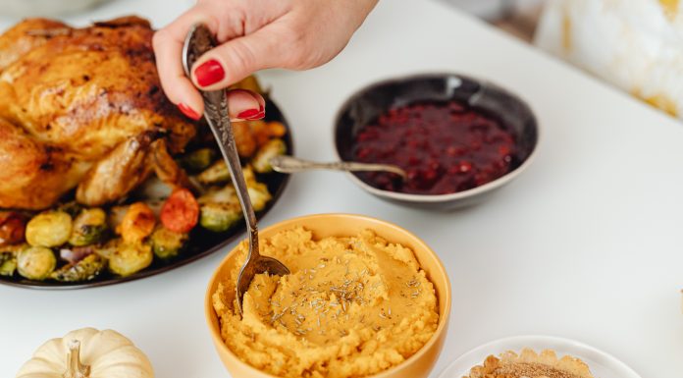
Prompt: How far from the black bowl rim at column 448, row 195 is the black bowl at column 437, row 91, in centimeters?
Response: Approx. 14.6 cm

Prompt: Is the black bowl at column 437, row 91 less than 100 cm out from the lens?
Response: Yes

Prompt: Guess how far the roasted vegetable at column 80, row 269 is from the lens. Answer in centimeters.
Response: Approx. 68.8 cm

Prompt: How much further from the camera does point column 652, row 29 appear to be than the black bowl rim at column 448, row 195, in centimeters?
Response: Approx. 14.9 cm

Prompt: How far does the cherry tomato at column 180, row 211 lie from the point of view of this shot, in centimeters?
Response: Approx. 71.9 cm

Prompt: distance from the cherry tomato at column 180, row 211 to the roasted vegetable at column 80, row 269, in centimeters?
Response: Approx. 8.1 cm

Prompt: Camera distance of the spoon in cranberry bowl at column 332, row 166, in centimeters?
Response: Approx. 72.0 cm

